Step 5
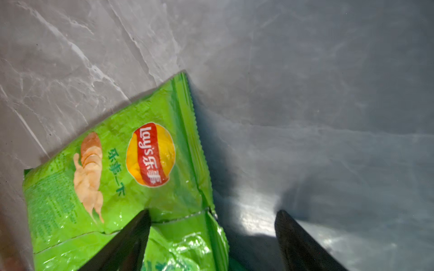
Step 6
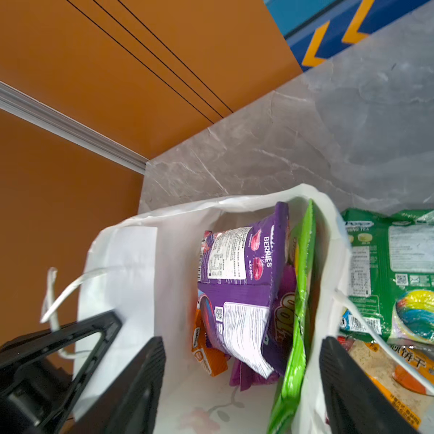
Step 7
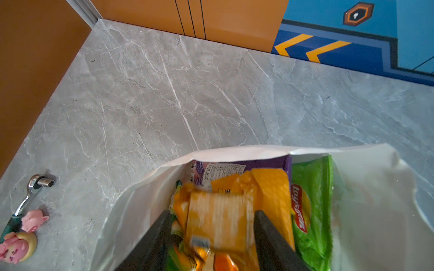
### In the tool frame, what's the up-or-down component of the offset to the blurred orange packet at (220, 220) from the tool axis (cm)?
0.8 centimeters down

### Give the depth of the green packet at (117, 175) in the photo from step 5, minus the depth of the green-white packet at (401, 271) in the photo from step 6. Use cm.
-17.9 centimeters

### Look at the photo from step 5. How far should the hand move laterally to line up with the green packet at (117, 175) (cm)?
6.6 centimeters left

